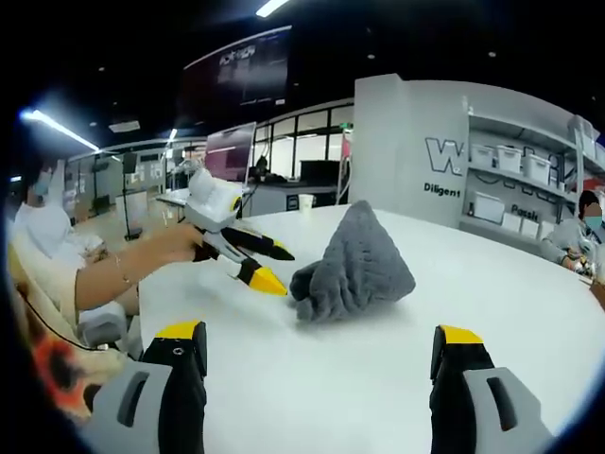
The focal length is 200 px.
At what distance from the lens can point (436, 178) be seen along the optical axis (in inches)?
85.50

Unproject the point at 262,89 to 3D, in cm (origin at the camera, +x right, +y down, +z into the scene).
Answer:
(-16.9, -48.7, 51.9)

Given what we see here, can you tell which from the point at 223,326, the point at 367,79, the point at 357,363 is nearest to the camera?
the point at 357,363

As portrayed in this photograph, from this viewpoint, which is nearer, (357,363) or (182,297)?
(357,363)

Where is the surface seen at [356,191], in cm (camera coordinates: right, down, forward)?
(63.3, -63.9, 280.6)

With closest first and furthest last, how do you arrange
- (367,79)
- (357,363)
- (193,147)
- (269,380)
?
(269,380), (357,363), (367,79), (193,147)

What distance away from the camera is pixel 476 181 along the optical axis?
1778mm

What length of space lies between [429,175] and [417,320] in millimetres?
2563

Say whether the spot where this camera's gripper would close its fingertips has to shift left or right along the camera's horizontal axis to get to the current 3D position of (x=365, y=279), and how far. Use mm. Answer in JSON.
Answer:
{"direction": "right", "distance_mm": 58}

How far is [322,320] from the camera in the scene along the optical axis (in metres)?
0.25

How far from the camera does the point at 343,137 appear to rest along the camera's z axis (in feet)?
8.66

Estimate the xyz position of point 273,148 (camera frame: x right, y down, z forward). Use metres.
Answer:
(-1.044, -2.295, 4.878)

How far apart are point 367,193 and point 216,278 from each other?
265.1 centimetres

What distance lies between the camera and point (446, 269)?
1.414ft

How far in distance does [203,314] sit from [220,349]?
0.08m

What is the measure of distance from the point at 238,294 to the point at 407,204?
8.755ft

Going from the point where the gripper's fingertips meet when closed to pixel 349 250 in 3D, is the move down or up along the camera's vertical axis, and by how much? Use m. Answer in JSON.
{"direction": "up", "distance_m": 0.035}

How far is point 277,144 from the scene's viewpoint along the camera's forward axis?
474.3cm

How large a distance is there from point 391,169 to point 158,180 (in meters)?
5.89

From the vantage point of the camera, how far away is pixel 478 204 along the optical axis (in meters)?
1.58

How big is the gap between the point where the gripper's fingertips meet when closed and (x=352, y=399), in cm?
11.2

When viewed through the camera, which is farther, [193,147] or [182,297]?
[193,147]

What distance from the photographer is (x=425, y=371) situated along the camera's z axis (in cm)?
16.8

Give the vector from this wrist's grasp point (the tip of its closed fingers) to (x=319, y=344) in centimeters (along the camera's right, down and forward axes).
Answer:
(-0.4, 8.1, 9.7)

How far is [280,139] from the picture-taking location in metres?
4.65

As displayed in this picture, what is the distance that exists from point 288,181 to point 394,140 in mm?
1692

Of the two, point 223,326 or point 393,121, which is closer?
point 223,326
